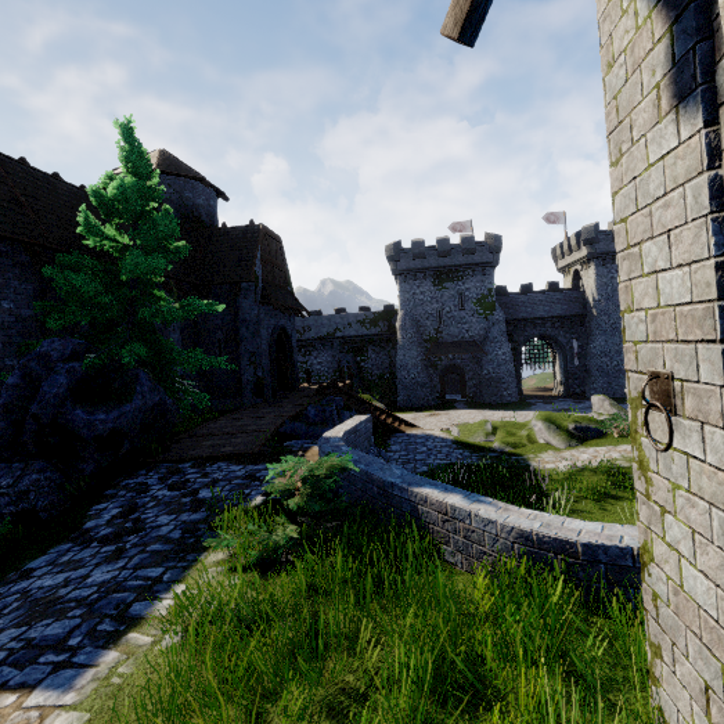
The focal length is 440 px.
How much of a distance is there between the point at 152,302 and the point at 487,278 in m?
37.9

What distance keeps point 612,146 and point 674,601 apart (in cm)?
266

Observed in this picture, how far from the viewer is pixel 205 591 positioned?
494 centimetres

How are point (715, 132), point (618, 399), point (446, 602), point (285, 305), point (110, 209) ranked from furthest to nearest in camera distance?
point (618, 399) → point (285, 305) → point (110, 209) → point (446, 602) → point (715, 132)

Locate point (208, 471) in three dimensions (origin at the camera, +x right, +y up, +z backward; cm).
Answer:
(-338, -238, -1016)

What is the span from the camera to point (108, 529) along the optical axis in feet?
25.1

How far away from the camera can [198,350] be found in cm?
1327

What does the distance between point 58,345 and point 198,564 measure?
23.4 feet

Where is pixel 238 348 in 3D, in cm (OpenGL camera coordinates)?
(-591, 75, -2172)

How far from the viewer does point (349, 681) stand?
3.60 meters

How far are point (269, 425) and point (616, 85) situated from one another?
13972 millimetres

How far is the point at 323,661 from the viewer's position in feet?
12.1

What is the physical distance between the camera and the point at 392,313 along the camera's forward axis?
48701 millimetres

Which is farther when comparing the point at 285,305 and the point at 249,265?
the point at 285,305

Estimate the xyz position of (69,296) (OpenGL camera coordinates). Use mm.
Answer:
(-7283, 1672, -11358)

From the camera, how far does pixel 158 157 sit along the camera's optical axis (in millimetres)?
23147

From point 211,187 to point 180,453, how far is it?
58.0ft

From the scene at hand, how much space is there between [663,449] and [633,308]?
83 cm

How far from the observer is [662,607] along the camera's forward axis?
257 cm

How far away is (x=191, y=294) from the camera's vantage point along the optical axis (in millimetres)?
21392

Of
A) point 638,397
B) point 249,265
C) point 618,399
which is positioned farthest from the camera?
point 618,399

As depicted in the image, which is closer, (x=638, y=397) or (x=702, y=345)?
(x=702, y=345)

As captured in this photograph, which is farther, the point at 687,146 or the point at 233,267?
the point at 233,267
